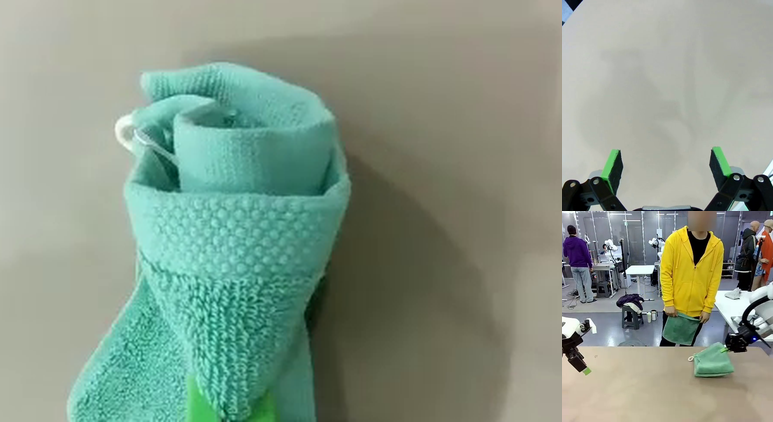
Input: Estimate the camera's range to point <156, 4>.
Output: Point <156, 4> is at a depth of 28.6 cm.
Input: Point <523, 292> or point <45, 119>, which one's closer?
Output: Of point <45, 119> and point <523, 292>, the one in front from the camera's view is point <523, 292>.
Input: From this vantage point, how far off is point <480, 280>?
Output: Point <480, 280> has a depth from the camera of 20.6 cm.
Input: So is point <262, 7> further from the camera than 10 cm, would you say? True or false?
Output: true
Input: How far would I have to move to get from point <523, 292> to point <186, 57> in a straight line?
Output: From point <523, 292> to point <186, 57> it is 17.7 cm.
